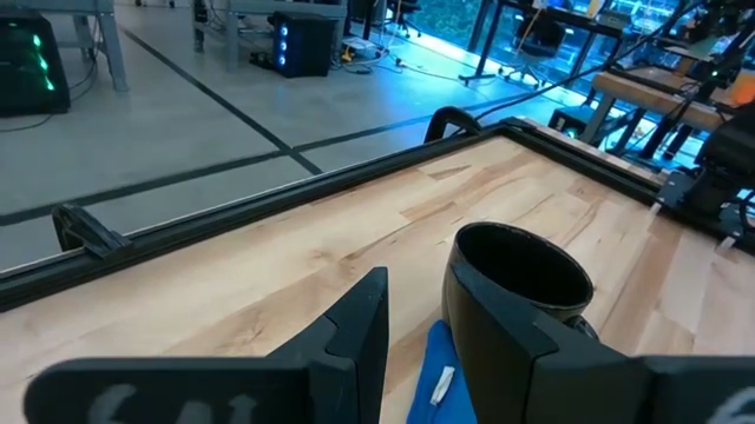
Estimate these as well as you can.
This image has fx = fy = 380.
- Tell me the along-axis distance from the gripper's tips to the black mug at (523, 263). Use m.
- 0.217 meters
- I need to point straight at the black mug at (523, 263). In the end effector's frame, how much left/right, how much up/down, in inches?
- 4.7 inches right, then 4.1 inches down
